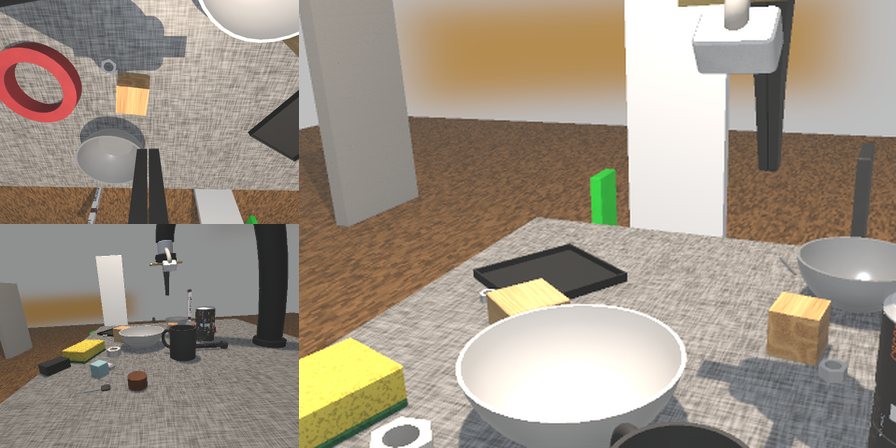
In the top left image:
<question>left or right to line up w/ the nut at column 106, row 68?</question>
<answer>For the nut at column 106, row 68, it's left.</answer>
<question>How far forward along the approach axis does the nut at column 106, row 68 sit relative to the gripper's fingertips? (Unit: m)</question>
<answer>Roughly 0.160 meters ahead of the tips.</answer>
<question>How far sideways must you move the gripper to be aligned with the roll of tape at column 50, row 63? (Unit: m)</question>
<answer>Just about 0.120 meters left.</answer>
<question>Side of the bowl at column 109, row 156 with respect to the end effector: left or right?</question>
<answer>Confirmed: left.</answer>
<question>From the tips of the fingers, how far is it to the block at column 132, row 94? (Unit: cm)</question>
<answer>Distance is 12.8 centimeters.</answer>
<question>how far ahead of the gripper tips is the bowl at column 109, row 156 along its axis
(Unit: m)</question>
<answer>Roughly 0.161 meters ahead of the tips.</answer>
